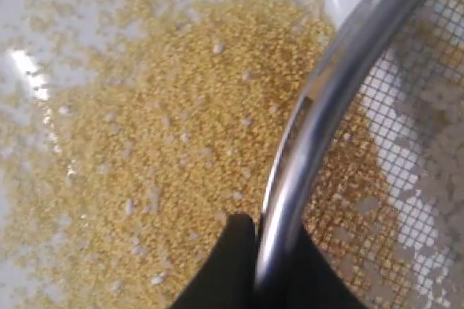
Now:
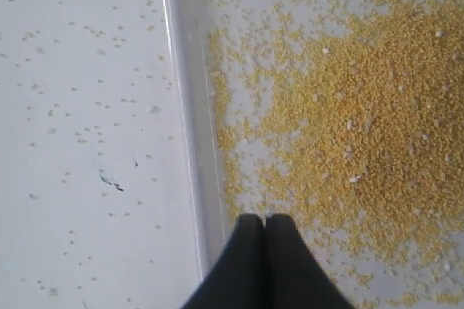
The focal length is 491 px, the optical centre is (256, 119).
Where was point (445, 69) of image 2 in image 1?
[238, 96]
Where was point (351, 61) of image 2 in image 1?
[106, 116]
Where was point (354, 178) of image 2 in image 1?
[157, 278]
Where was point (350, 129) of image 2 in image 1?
[131, 212]
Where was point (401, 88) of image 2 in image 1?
[185, 137]
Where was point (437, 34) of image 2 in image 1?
[216, 49]
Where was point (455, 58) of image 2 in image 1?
[247, 77]
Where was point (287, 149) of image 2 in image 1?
[52, 263]
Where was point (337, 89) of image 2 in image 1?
[98, 161]
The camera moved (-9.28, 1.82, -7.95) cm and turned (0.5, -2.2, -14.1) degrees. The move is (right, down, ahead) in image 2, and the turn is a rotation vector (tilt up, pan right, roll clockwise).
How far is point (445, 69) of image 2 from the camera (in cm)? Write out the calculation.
Match in image 1: (238, 96)
Lens distortion: small
With the camera's turn undone = (238, 96) rotated by (-0.5, 2.2, 14.1) degrees = (262, 99)
Parallax in x = 262 - 445 = -183 px
Pixels from centre = 262 - 256 = 6 px
Depth = (focal length · move right - pixels from centre · move ahead) / parallax = (491 · (-9.28) - 6 · (-7.95)) / (-183) = (-4556.48 - (-47.7)) / (-183) = -4508.78 / (-183) = 24.6 cm
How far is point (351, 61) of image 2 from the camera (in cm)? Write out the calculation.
Match in image 1: (106, 116)
Lens distortion: small
With the camera's turn undone = (106, 116) rotated by (-0.5, 2.2, 14.1) degrees = (131, 86)
Parallax in x = 131 - 351 = -220 px
Pixels from centre = 131 - 256 = -125 px
Depth = (focal length · move right - pixels from centre · move ahead) / parallax = (491 · (-9.28) - (-125) · (-7.95)) / (-220) = (-4556.48 - 993.75) / (-220) = -5550.23 / (-220) = 25.2 cm
